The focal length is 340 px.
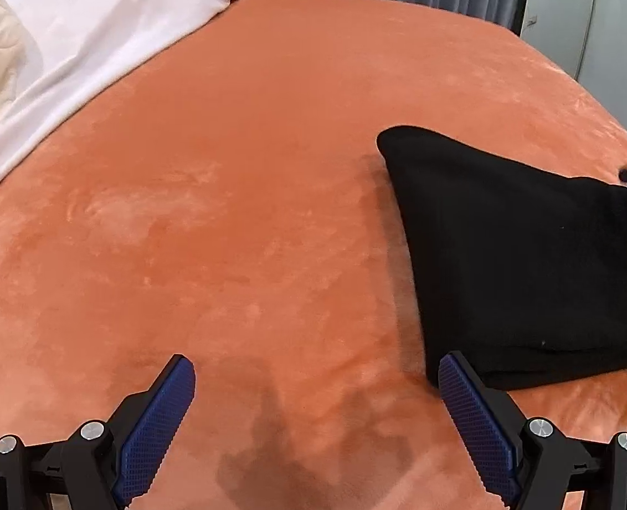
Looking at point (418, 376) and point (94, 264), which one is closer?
point (418, 376)

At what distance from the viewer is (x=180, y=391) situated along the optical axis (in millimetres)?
101

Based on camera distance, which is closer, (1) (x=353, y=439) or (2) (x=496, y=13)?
(1) (x=353, y=439)

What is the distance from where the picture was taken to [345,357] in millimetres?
195

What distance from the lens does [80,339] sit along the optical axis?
190 millimetres

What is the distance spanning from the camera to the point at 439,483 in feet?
0.477

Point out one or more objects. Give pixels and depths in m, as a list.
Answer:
- white sheet [94, 22]: 0.457 m
- black pants [538, 271]: 0.185 m
- orange bed cover [234, 199]: 0.284 m

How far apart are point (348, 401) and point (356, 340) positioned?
39mm

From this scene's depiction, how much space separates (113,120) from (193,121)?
0.139 meters

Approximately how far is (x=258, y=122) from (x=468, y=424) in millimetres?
369

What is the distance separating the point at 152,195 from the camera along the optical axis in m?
0.287

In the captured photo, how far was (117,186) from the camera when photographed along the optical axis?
0.298 meters

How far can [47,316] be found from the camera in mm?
199

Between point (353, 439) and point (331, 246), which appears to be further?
point (331, 246)

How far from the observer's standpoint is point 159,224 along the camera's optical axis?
10.34 inches

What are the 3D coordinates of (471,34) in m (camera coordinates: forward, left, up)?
(0.868, -0.507, 0.723)

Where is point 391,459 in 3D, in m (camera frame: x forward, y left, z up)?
(0.156, -0.041, -0.107)

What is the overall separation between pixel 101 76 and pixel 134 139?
29.2 cm
